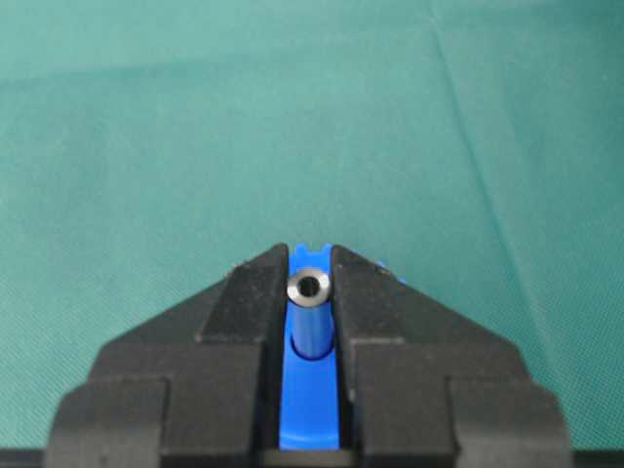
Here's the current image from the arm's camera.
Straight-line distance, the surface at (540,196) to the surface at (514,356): 0.188 metres.
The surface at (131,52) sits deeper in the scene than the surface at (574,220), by 0.047 metres.
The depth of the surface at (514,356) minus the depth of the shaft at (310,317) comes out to -0.061 metres.
